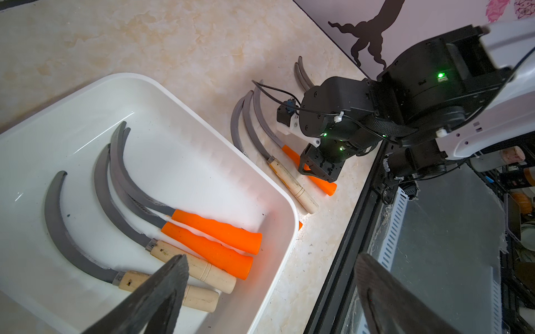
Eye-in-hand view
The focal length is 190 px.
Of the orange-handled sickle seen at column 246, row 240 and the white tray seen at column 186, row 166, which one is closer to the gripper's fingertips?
orange-handled sickle
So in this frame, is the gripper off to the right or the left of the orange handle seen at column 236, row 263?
right
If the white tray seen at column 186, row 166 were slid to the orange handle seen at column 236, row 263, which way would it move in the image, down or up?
down
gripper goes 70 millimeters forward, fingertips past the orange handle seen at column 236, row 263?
No
